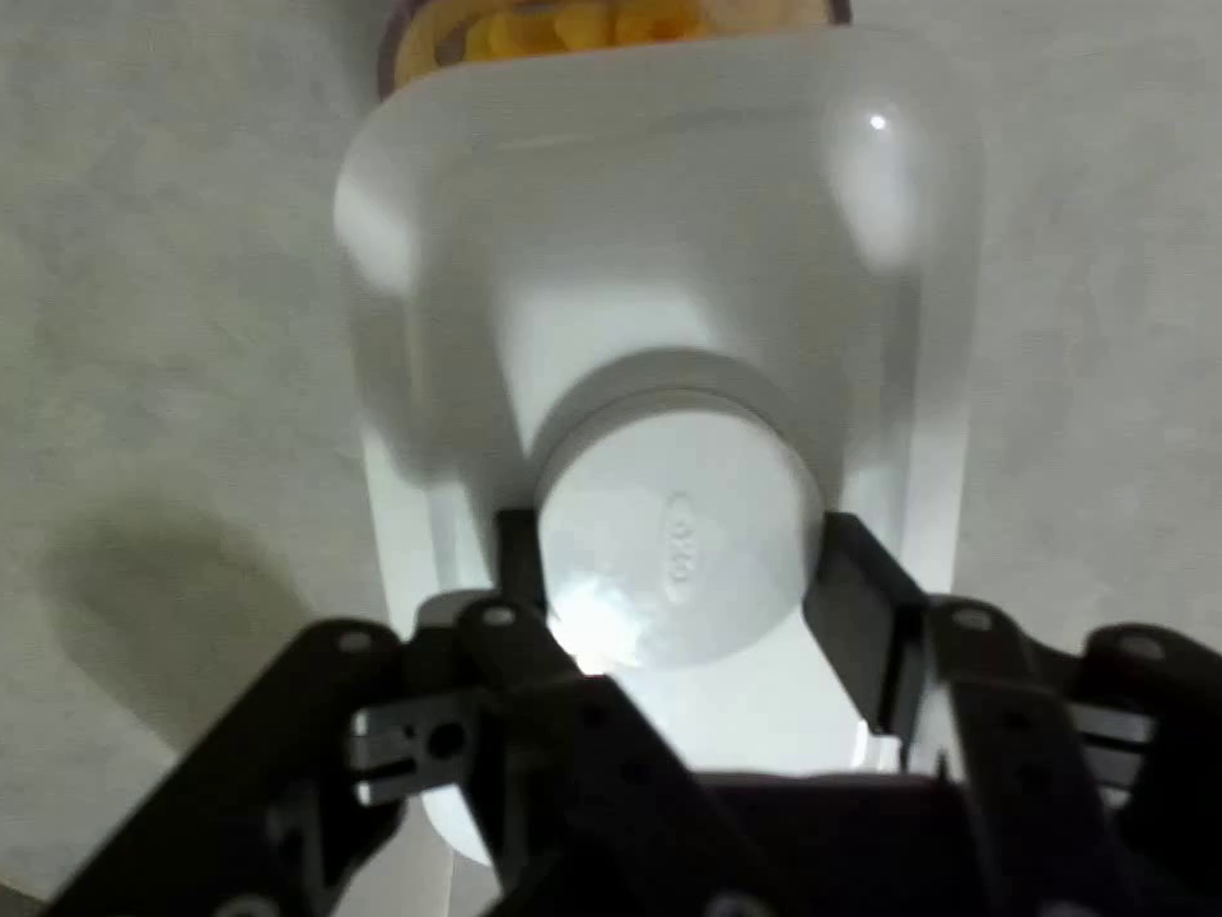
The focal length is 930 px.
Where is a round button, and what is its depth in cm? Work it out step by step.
Pixel: (680, 492)
Endpoints: (666, 390), (697, 663)
Apparent size = √((697 - 666)² + (663 - 390)²) = 275 px
Real size ≈ 4.9 cm
Depth = focal length · real size / apparent size = 930 · 4.9 / 275 = 16.6 cm
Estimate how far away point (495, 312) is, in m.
0.155
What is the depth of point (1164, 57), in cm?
33.3
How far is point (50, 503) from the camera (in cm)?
42.3
